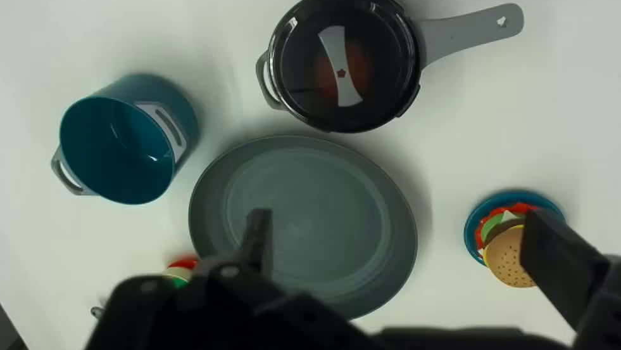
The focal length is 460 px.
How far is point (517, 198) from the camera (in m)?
0.468
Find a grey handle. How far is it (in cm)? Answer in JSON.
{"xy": [454, 34], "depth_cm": 33.8}
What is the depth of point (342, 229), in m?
0.528
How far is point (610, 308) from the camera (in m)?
0.093
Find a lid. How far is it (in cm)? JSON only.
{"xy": [344, 59], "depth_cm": 33.7}
